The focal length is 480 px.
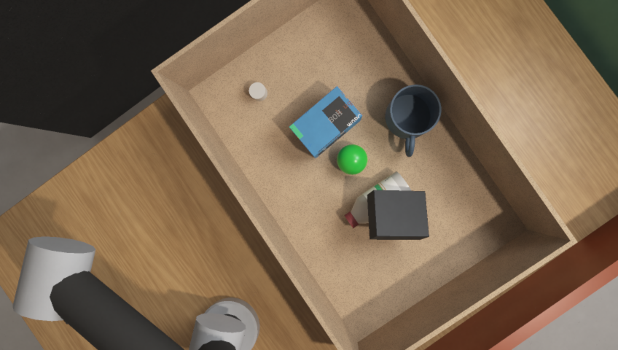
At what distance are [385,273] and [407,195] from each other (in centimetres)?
17.9

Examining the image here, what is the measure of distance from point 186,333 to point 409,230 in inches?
18.88

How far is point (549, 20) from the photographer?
91.4 cm

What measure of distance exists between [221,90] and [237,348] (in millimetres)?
477

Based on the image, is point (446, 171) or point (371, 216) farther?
point (446, 171)

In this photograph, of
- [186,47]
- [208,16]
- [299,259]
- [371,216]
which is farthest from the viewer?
[208,16]

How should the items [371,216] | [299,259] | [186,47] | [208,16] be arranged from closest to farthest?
[186,47] → [371,216] → [299,259] → [208,16]

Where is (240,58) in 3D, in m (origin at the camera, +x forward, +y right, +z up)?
(0.942, -0.133, 0.226)

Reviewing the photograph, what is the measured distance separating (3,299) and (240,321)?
1540mm

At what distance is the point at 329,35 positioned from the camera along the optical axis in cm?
93.3

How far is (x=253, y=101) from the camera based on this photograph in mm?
940

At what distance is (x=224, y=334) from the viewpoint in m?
0.770

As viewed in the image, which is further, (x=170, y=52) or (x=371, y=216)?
(x=170, y=52)

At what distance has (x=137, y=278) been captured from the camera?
952mm

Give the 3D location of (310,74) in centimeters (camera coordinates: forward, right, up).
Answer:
(93.5, 0.2, 19.5)

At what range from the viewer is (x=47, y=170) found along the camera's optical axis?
1.899 meters

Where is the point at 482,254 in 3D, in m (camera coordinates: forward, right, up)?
(0.913, 0.328, -0.151)

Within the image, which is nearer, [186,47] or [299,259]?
[186,47]

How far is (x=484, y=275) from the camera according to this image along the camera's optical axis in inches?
32.72

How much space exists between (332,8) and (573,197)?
22.78 inches

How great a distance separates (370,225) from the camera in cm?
83.3

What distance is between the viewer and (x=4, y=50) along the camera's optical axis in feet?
3.678

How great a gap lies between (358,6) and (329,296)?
55.9cm
